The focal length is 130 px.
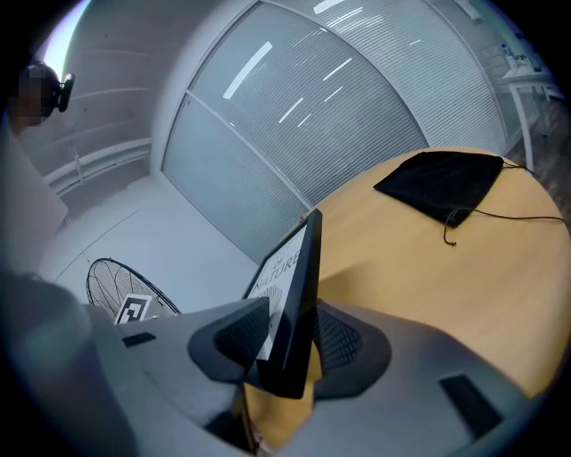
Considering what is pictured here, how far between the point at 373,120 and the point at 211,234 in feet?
6.779

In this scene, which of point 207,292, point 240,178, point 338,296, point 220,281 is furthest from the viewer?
point 220,281

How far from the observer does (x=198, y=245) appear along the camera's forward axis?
60.26 inches

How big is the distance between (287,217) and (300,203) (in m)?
0.204

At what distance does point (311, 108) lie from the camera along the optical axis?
76.6 centimetres

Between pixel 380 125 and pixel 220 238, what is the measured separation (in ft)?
6.755

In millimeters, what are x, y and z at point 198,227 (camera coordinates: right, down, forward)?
(-1186, -76, 1612)

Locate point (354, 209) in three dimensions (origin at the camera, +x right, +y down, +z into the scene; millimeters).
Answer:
(243, -86, 458)

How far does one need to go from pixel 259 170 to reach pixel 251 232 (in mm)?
735

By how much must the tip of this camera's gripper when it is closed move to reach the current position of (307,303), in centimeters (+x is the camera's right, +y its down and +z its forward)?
(2.3, 0.6, -0.2)

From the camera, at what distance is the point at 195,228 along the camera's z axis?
1586mm

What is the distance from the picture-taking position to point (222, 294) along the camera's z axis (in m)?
1.475

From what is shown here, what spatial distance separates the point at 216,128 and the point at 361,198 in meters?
1.369

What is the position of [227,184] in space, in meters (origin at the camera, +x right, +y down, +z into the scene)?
(-0.636, -0.510, 1.307)

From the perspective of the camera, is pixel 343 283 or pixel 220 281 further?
pixel 220 281

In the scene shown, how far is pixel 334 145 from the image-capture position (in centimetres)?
87.8

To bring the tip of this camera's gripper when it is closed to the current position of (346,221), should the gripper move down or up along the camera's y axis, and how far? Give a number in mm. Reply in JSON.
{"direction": "up", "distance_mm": 91}

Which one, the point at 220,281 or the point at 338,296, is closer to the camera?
the point at 338,296

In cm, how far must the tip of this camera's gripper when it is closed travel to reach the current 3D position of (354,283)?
20.2

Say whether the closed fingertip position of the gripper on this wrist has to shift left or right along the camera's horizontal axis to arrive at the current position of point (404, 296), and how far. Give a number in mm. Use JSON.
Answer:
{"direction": "right", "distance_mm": 180}

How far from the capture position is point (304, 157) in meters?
0.991

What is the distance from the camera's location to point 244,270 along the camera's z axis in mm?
1770

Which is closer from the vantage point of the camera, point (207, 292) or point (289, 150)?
point (289, 150)

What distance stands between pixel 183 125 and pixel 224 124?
1.934ft

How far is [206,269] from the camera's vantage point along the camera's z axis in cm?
148.6

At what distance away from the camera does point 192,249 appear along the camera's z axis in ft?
4.833

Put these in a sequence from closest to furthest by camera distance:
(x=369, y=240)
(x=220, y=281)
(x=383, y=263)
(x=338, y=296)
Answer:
1. (x=383, y=263)
2. (x=338, y=296)
3. (x=369, y=240)
4. (x=220, y=281)
